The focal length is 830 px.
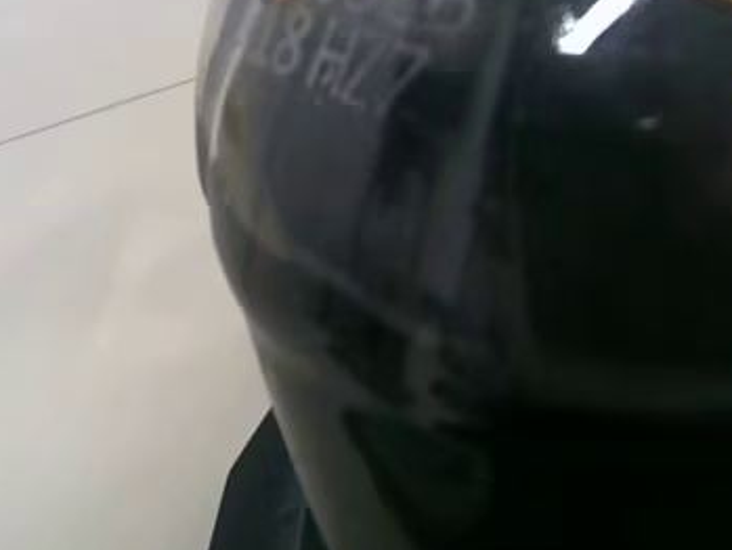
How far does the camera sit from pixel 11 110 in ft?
0.82

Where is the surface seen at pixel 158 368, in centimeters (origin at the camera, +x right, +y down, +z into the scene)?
(-4.2, 1.9, 17.3)

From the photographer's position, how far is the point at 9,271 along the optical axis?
0.20 m

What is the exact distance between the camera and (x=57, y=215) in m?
0.21

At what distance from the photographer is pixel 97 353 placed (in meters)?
0.18

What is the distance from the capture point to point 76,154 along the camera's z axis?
0.761 ft

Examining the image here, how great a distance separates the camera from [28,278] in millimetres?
194

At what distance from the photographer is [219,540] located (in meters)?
0.07

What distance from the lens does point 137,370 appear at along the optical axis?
172mm

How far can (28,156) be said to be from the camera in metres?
0.23
